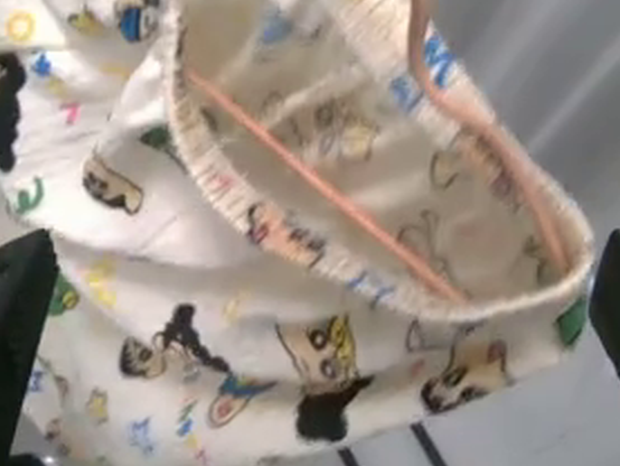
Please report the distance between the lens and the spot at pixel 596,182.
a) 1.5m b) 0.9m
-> a
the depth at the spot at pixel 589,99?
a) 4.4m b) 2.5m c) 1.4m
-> c
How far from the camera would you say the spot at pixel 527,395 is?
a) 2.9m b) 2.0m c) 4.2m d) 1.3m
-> d
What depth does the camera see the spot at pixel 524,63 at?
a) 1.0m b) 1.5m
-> b
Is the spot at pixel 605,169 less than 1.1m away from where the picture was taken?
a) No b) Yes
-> a
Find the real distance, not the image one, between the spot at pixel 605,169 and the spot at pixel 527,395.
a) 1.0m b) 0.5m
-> b
